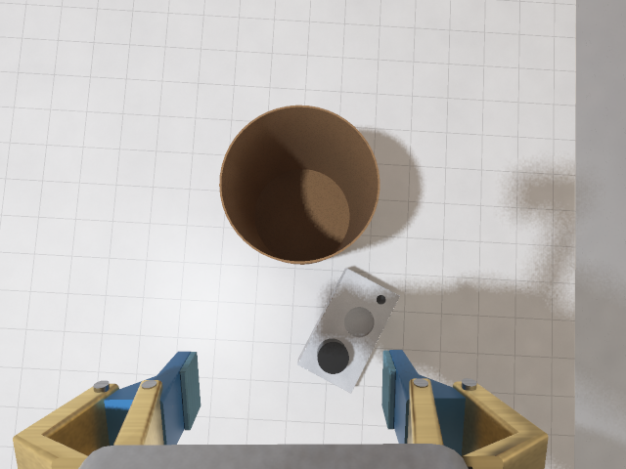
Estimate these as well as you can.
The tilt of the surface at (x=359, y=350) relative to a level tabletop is 0°.
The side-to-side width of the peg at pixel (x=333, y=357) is 2.6 centimeters.
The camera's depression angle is 85°.
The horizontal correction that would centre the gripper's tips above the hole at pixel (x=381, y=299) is 7.3 centimeters.
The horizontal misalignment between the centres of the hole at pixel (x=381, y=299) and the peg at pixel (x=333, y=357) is 6.3 centimeters.
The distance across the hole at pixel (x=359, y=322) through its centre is 2.6 centimeters.
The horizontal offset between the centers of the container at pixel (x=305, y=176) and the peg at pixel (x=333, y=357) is 12.5 centimeters.
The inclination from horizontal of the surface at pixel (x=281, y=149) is 89°.
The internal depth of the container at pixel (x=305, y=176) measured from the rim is 15.0 centimeters.
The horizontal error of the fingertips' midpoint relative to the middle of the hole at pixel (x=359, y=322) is 5.2 centimeters.
